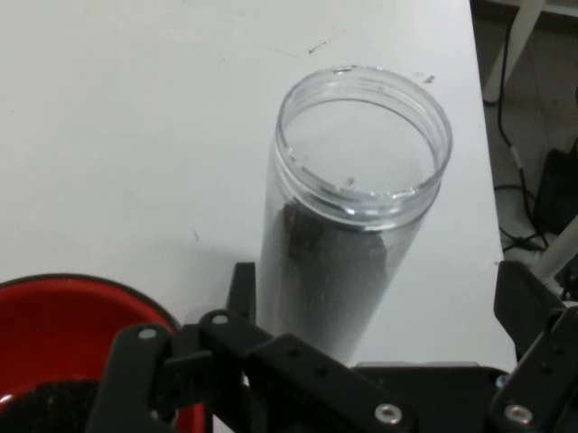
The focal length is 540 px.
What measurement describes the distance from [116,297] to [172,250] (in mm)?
86

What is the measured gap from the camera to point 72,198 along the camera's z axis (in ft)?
1.214

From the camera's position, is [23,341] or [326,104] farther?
[23,341]

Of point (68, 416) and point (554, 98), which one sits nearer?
point (68, 416)

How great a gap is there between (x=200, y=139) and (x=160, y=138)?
0.095 feet

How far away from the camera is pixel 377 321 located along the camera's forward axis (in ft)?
1.104

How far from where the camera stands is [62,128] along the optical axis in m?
0.402

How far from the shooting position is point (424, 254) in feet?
1.199

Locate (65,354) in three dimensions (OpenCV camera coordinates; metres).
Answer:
(-0.119, 0.074, 0.293)

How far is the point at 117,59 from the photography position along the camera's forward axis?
44.7 cm

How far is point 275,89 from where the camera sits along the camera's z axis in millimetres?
441

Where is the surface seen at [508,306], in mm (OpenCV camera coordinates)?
(71, 29, 178)

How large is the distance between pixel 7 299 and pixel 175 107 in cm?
20.5

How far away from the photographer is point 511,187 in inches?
43.22

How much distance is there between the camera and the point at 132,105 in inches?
16.56

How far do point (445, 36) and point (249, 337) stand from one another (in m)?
0.435

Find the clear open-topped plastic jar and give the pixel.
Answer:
(348, 226)

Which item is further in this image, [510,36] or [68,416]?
[510,36]
